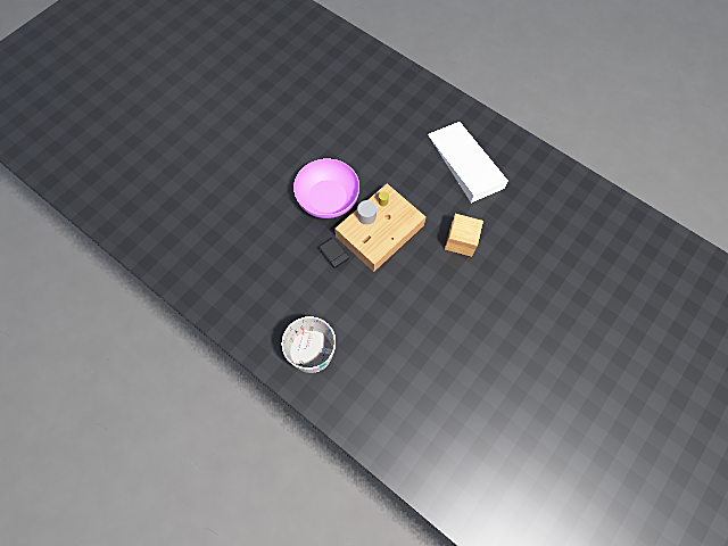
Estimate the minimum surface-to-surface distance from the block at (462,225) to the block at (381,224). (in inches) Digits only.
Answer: 1.5
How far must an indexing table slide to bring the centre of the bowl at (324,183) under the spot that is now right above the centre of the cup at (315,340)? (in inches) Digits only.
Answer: 9.2
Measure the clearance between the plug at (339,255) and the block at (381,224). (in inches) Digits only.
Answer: 0.2
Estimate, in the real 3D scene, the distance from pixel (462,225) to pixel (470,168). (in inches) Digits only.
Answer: 4.5
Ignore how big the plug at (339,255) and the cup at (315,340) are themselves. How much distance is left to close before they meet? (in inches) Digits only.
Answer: 3.6
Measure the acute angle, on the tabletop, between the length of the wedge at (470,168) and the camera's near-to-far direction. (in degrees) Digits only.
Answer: 28
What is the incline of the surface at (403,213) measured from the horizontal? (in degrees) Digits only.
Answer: 0
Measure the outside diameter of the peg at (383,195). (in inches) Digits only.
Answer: 0.6
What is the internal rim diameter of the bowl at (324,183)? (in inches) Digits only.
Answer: 3.6
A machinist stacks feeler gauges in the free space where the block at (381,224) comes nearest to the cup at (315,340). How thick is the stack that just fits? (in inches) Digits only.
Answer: 4.3
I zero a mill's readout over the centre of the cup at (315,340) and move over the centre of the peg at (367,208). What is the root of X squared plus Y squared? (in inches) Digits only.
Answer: 7.9
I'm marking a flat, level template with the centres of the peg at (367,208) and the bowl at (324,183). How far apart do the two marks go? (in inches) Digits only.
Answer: 2.9
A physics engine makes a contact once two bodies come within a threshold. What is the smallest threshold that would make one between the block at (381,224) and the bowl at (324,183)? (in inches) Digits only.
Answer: 0.3
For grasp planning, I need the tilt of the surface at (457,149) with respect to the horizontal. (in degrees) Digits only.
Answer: 9
